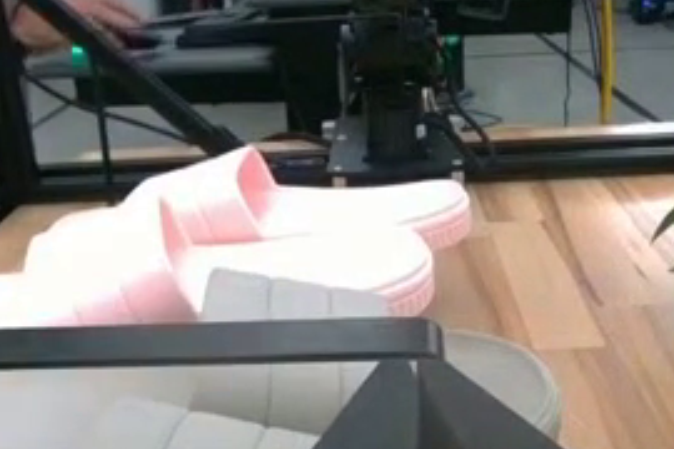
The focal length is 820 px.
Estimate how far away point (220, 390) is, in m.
0.27
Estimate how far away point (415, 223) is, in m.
0.47
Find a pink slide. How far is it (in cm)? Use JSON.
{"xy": [116, 265], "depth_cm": 37.4}
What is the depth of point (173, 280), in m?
0.37
